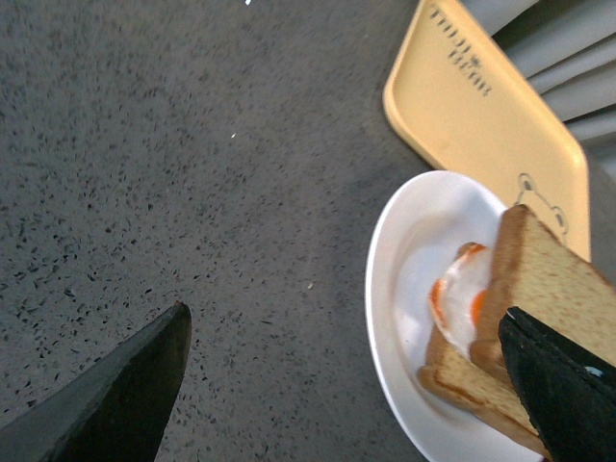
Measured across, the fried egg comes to 3.2 cm.
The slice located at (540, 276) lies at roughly 23.6 cm from the camera.
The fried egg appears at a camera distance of 25.0 cm.
